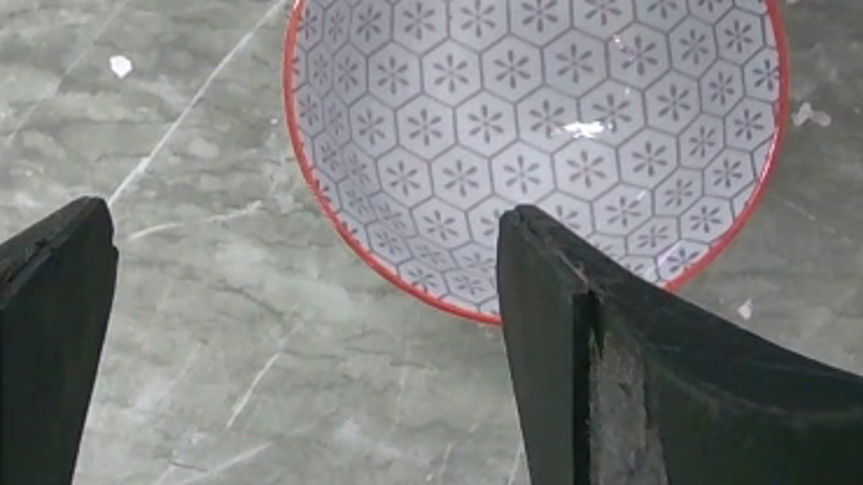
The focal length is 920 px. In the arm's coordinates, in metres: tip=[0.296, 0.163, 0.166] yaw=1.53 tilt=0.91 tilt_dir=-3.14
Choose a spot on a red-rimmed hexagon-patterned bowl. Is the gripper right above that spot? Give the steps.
Red-rimmed hexagon-patterned bowl: at (537, 75)
Going straight down, the gripper lands at: (344, 189)
Offset right in the picture ~ 0.050 m
Offset up in the picture ~ 0.028 m
Picture right, in the arm's axes = (cos(yaw), sin(yaw)) = (cos(1.53), sin(1.53)) = (0.041, 0.999)
Picture up, in the arm's axes = (-sin(yaw), cos(yaw)) = (-0.999, 0.041)
Move = offset right * picture right + offset up * picture up = 0.050 * (0.041, 0.999) + 0.028 * (-0.999, 0.041) = (-0.026, 0.051) m
Target = tip + move = (0.296, 0.163) + (-0.026, 0.051) = (0.270, 0.214) m
Length of the move = sqrt((-0.026)**2 + 0.051**2) = 0.057 m
Lined up (within 0.02 m)? 0.057 >= 0.02, so no
